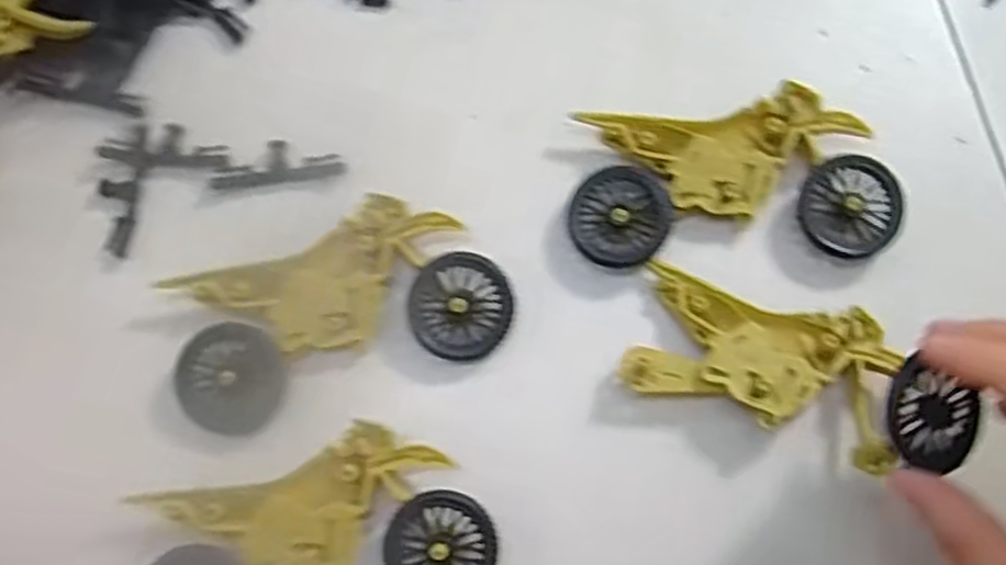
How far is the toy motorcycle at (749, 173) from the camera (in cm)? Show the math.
Endpoints: (566, 213), (906, 200)
Physical size: about 12.6 cm
Size in the image = sqrt((906 - 566)^2 + (213 - 200)^2) = 340 px
Focal length: about 820 px
Depth = focal length * physical size / size in the image = 820 * 12.6 / 340 = 30.4 cm
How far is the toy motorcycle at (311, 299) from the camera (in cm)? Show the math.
Endpoints: (182, 348), (462, 231)
Physical size: about 10.8 cm
Size in the image = sqrt((462 - 182)^2 + (348 - 231)^2) = 303 px
Depth = focal length * physical size / size in the image = 820 * 10.8 / 303 = 29.2 cm
